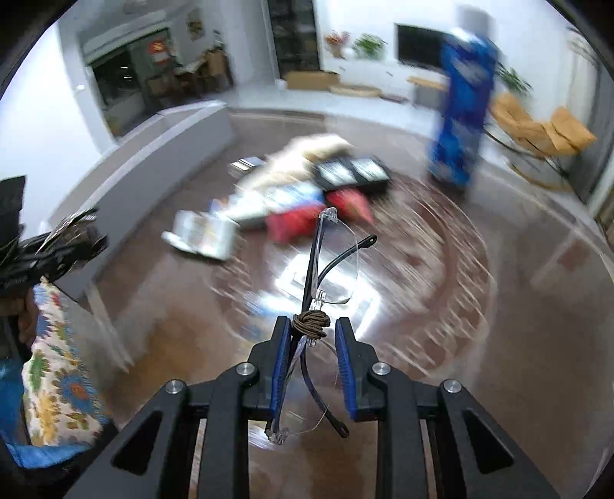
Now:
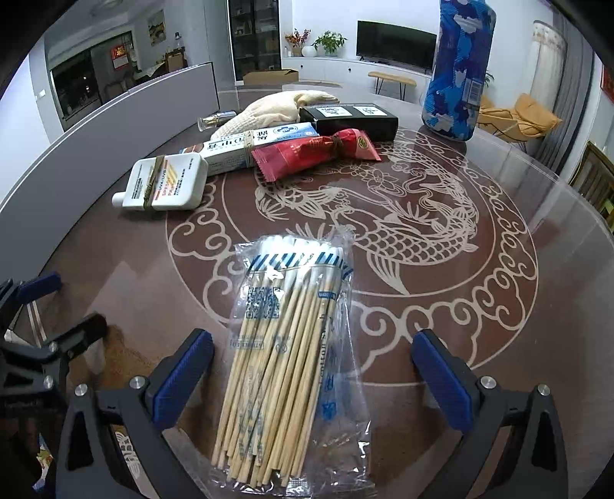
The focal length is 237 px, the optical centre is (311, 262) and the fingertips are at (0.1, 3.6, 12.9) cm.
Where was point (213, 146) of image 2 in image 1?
[241, 206]
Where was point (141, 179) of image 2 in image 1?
[186, 229]
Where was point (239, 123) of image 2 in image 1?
[261, 183]
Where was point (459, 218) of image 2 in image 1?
[424, 283]
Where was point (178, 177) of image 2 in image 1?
[214, 234]
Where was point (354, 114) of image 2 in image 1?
[355, 179]
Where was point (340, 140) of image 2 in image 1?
[337, 209]
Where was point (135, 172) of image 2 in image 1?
[181, 221]
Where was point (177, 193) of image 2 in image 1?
[214, 246]
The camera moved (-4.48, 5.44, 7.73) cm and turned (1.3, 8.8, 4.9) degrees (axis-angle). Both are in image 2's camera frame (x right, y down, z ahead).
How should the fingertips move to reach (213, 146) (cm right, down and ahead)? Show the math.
Same point in image 1: (241, 206)
Lens distortion: too large to triangulate
Depth ~ 19.3 cm
Right of the camera ~ -9.4 cm
Down from the camera ~ -11.1 cm
Offset = (right, down, depth) - fingertips = (-9.4, -11.1, 19.3) - (0.1, 3.6, 12.9) = (-9.5, -14.7, 6.4) cm
Would closing now pinch that exact spot? no
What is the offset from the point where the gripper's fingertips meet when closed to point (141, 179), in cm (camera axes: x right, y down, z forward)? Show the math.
Same point in image 1: (186, 229)
Lens distortion: too large to triangulate
Depth ~ 16.4 cm
Right of the camera ~ -15.5 cm
Down from the camera ~ -7.5 cm
Offset = (right, down, depth) - fingertips = (-15.5, -7.5, 16.4) - (0.1, 3.6, 12.9) = (-15.6, -11.1, 3.5) cm
Would closing now pinch that exact spot? no
